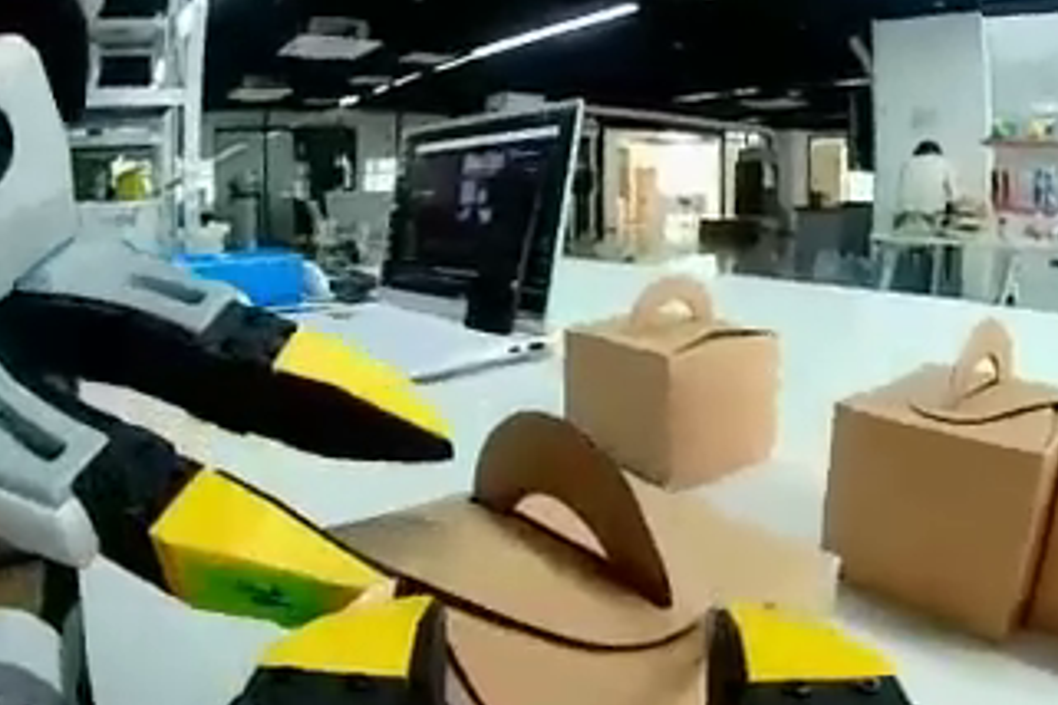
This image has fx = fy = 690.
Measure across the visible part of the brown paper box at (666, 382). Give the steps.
True size ≈ 13.0 cm
Endpoints: (565, 382), (776, 382)
Size in the image = 776 - 565 = 211 px
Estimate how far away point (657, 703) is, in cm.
10.4
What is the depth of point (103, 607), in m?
0.224
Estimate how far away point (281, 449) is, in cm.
42.8
